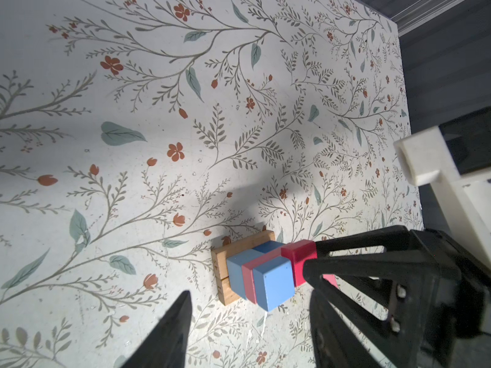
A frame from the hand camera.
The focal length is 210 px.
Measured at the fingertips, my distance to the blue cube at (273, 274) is 7.2cm.
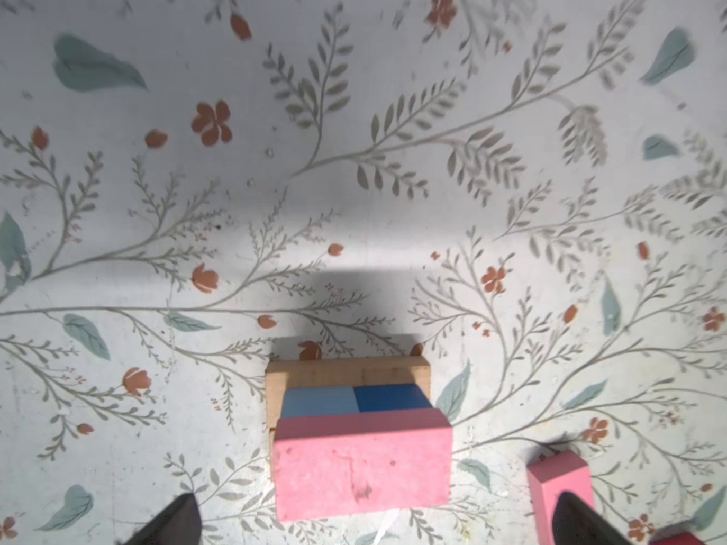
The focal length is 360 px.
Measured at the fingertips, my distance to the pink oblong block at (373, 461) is 2.8cm.
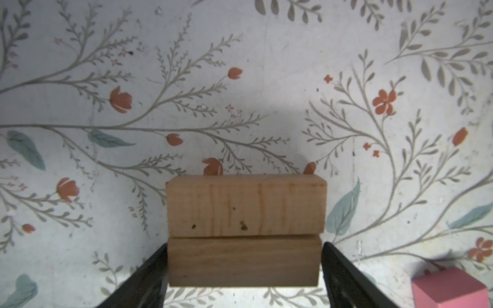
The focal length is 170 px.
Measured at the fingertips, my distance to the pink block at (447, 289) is 11.4cm.
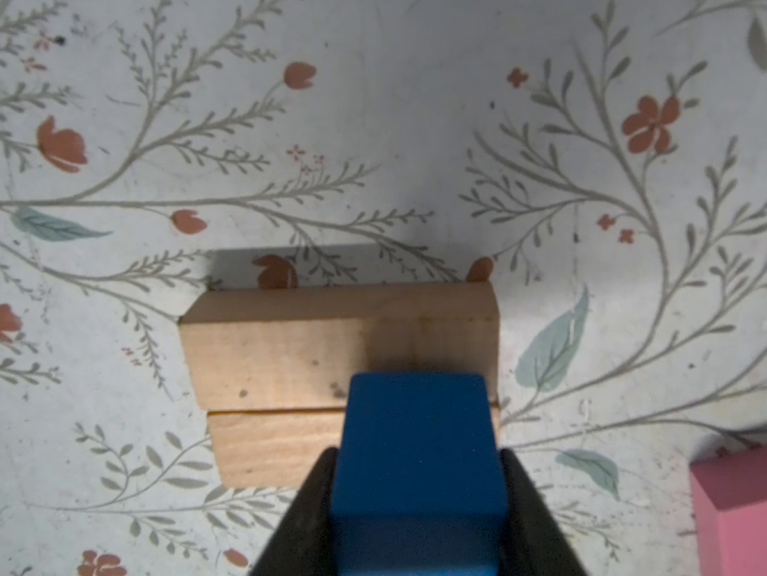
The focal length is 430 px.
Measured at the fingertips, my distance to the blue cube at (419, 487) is 2.2cm.
